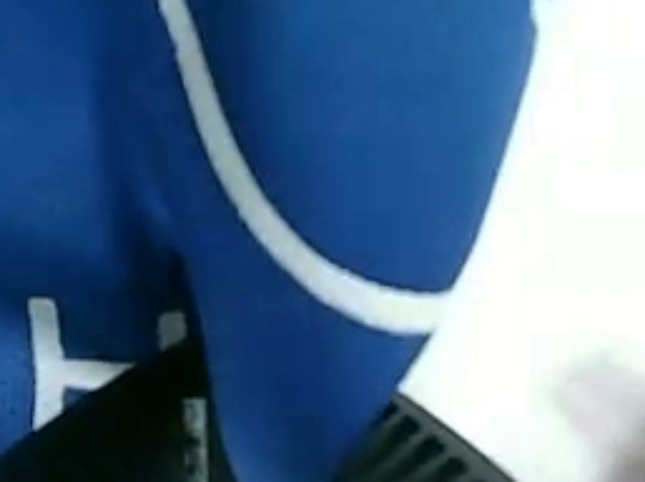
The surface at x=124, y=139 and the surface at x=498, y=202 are 5 cm apart.
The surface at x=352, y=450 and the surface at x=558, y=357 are 4 cm apart.
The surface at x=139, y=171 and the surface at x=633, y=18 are 6 cm apart.
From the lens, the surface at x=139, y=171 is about 13 cm away.
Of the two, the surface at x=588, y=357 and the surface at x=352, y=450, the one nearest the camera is the surface at x=352, y=450.
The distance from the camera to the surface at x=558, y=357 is 15 cm.
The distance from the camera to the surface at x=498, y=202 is 14 cm.
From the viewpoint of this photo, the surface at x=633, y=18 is 13 cm away.
